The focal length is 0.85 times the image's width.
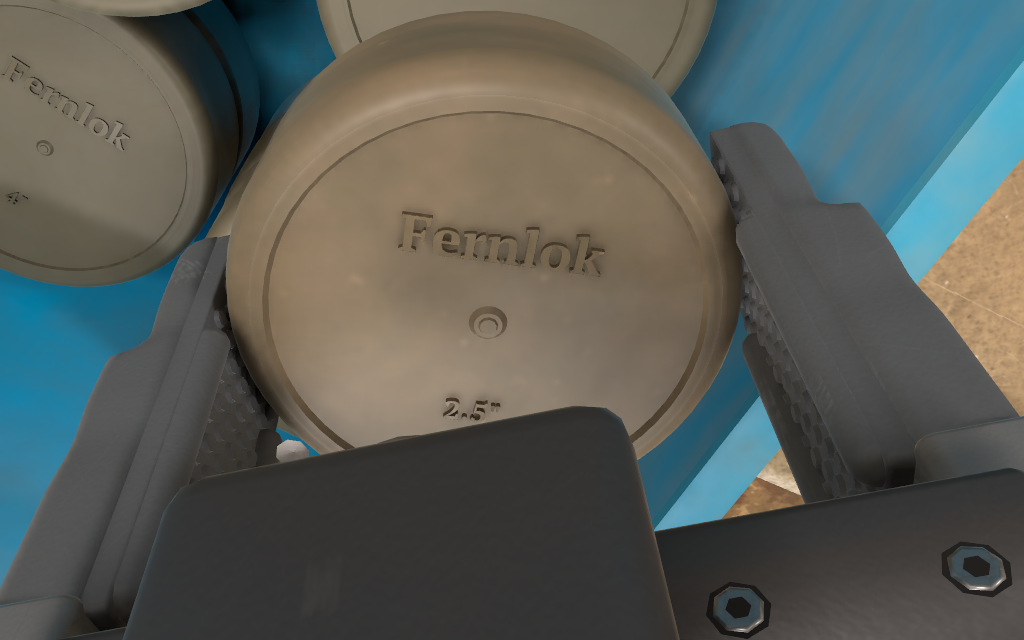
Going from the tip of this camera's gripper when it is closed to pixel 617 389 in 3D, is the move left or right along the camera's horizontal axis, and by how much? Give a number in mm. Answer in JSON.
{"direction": "right", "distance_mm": 22}

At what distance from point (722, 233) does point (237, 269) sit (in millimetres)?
72

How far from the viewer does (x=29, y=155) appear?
320 millimetres

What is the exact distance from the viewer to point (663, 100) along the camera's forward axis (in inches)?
5.18

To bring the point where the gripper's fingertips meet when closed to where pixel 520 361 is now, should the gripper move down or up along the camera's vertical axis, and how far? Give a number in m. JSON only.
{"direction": "down", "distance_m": 0.020}

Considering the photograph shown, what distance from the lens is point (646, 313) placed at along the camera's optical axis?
0.448ft

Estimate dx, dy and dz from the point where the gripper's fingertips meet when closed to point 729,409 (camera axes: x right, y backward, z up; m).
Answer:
(0.057, -0.054, -0.035)

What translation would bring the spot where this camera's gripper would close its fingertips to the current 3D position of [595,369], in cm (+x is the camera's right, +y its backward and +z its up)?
(1.8, 1.6, -2.1)

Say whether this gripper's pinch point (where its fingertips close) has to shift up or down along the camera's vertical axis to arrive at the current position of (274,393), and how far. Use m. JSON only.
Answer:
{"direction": "down", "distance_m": 0.025}

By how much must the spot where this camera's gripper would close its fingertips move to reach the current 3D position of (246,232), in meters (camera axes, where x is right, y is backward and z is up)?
(-0.034, 0.031, 0.000)

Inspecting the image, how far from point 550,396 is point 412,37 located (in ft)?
0.197

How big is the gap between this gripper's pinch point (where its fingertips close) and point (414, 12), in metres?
0.129

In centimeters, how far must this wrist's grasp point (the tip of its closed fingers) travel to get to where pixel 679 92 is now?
18.3

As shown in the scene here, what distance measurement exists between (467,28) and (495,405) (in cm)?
5.9

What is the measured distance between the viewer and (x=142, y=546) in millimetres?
100

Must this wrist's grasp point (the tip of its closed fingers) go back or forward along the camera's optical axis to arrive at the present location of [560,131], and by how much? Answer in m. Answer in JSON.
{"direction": "back", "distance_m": 0.037}

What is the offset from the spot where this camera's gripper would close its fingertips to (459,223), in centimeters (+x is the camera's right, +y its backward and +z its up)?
(-0.3, 3.1, 0.1)

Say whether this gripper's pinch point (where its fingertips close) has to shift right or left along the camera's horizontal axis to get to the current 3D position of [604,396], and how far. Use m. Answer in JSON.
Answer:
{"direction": "right", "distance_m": 0.020}

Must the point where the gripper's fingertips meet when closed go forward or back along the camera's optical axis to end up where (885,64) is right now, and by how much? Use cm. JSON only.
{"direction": "forward", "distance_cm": 4.5}

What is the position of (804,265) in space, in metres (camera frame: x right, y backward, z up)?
(0.038, -0.113, 0.007)
